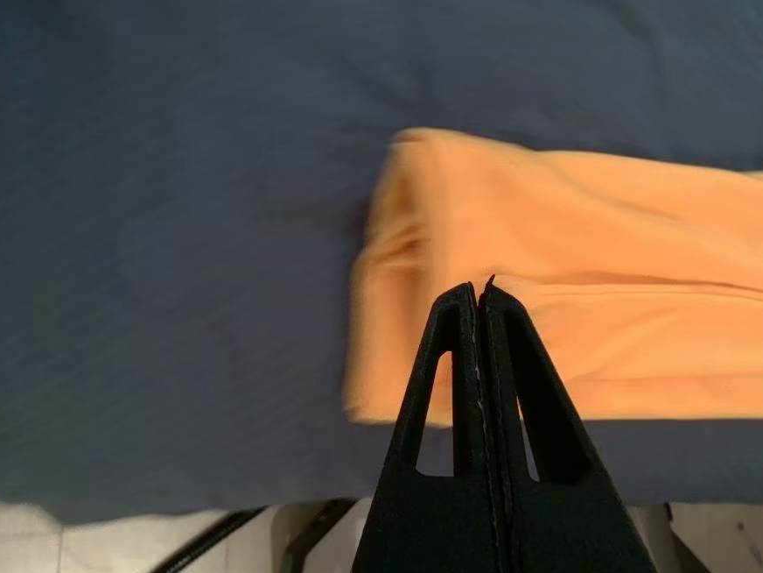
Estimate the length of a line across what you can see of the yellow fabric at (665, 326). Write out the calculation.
Actual size ≈ 12.7 cm
Edge pixels: (665, 164), (665, 417)
Apparent size = 417 - 164 = 253 px
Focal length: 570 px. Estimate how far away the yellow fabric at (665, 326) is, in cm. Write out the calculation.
Depth = focal length × actual size / apparent size = 570 × 12.7 / 253 = 28.6 cm
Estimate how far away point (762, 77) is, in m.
0.33
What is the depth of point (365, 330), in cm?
23.3
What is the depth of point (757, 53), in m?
0.33
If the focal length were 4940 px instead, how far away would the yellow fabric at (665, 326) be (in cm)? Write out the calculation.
Depth = focal length × actual size / apparent size = 4940 × 12.7 / 253 = 248.0 cm
